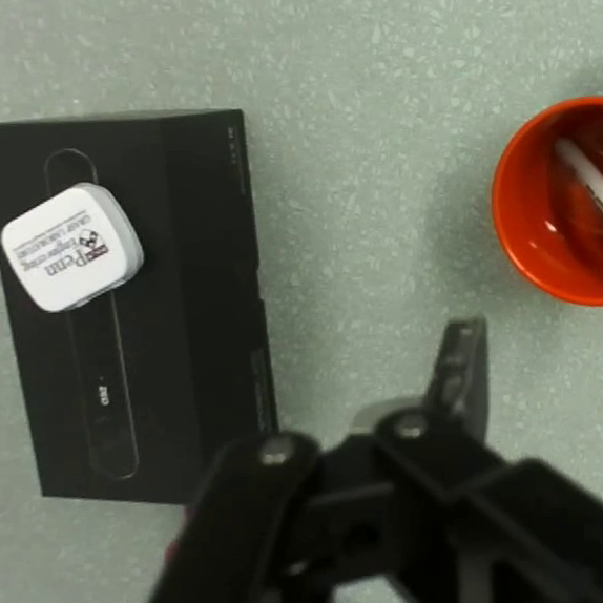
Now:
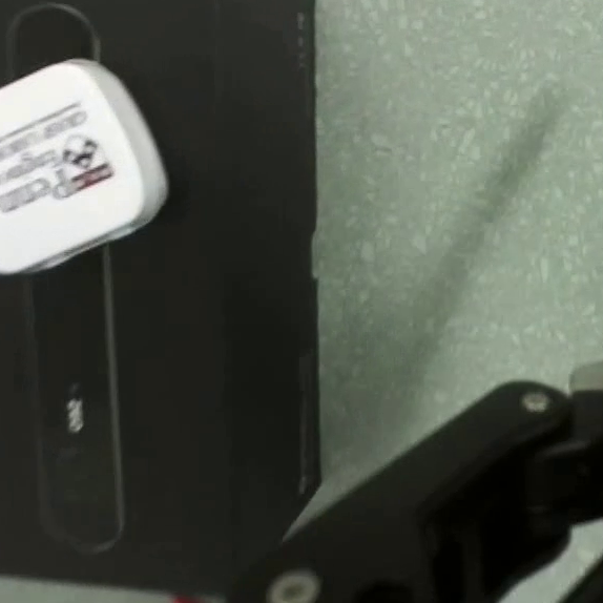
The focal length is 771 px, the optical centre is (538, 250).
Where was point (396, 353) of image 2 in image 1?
[320, 347]
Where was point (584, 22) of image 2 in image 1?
[418, 118]
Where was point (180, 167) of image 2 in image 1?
[149, 241]
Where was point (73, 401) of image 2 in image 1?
[101, 387]
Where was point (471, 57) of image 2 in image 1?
[347, 145]
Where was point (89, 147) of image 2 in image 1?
[93, 235]
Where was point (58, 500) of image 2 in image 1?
[98, 450]
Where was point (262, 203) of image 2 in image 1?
[209, 256]
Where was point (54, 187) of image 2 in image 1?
[76, 260]
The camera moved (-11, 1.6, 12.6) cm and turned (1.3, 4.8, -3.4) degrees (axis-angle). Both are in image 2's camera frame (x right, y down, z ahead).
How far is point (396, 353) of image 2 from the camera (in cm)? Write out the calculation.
In image 1: (320, 347)
Lens distortion: small
With the camera's turn undone = (320, 347) rotated by (-1.3, -4.8, 3.4) degrees = (241, 352)
Disparity in x = 241 − 396 = -155 px
Pixels from centre = 241 − 538 = -297 px
Depth = (focal length × move right − pixels from centre × move ahead) / disparity = (771 × (-11) − (-297) × 12.6) / (-155) = (-8481 − (-3742.2)) / (-155) = -4738.8 / (-155) = 30.6 cm
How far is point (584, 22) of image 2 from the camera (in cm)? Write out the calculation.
In image 1: (418, 118)
Lens distortion: small
With the camera's turn undone = (418, 118) rotated by (-1.3, -4.8, 3.4) degrees = (359, 125)
Disparity in x = 359 − 584 = -225 px
Pixels from centre = 359 − 538 = -179 px
Depth = (focal length × move right − pixels from centre × move ahead) / disparity = (771 × (-11) − (-179) × 12.6) / (-225) = (-8481 − (-2255.4)) / (-225) = -6225.6 / (-225) = 27.7 cm
